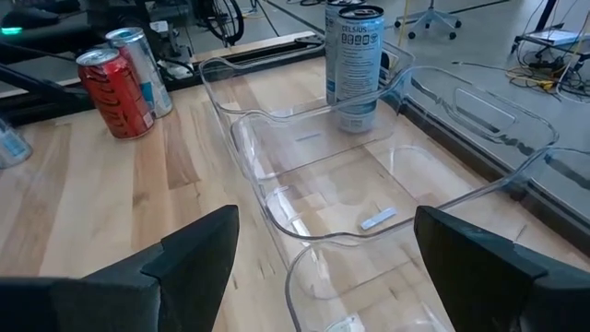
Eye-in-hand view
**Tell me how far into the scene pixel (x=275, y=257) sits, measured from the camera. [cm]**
29.7 cm

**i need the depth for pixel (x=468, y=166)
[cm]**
37.6 cm

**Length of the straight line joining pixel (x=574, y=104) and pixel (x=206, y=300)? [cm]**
274.5 cm

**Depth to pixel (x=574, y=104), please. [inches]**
79.3 in

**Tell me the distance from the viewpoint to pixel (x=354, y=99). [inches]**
14.2 in

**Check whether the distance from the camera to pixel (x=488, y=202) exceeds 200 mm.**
Yes

